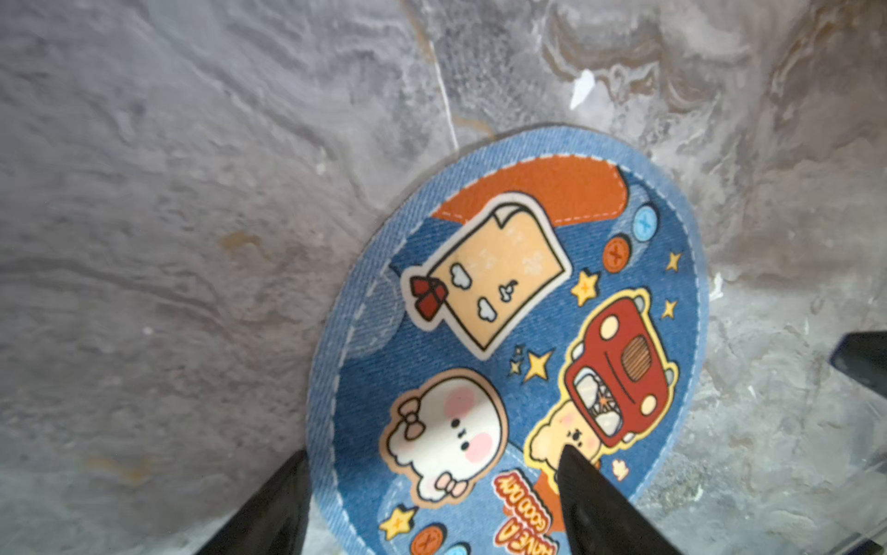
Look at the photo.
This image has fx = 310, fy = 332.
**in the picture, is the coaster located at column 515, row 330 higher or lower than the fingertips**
Higher

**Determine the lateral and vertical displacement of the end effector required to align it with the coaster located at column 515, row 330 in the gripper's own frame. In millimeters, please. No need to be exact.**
Right: 28 millimetres; up: 25 millimetres

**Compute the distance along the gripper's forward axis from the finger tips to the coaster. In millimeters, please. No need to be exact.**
28 millimetres

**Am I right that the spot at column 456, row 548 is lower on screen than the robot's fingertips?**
Yes

